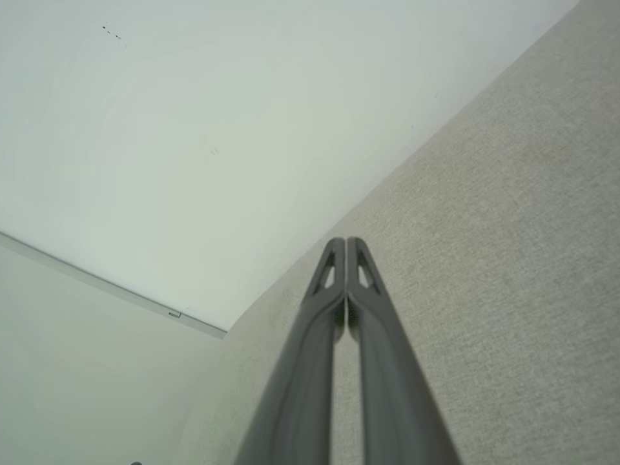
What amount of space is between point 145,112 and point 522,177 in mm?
717

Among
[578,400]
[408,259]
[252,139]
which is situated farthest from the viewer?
[252,139]

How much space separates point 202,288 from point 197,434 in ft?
1.697

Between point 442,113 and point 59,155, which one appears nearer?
point 442,113

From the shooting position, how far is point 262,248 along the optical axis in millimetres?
868

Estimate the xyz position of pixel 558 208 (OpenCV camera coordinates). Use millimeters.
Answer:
(165, -16, 192)

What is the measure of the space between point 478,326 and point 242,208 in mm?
668

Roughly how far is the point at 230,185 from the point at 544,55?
63.4 centimetres

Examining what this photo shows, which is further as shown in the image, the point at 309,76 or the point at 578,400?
the point at 309,76

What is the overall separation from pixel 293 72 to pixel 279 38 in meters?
0.058

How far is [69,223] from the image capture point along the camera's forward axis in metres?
0.943

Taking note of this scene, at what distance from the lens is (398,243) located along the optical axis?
0.328 metres

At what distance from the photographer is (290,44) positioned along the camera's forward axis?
1.814 feet

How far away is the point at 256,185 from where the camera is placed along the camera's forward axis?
29.42 inches

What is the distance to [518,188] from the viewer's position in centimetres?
22.9

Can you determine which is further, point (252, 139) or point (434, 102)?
point (252, 139)

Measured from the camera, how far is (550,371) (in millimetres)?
154

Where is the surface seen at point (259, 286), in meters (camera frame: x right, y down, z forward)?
(-0.148, 0.160, 0.968)

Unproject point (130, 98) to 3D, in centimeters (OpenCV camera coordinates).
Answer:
(-36.9, -27.7, 67.6)

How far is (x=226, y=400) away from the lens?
51.7 cm

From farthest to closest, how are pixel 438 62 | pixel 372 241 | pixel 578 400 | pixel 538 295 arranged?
pixel 438 62 → pixel 372 241 → pixel 538 295 → pixel 578 400

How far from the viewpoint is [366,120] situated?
605 millimetres

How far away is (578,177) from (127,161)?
85.1 centimetres
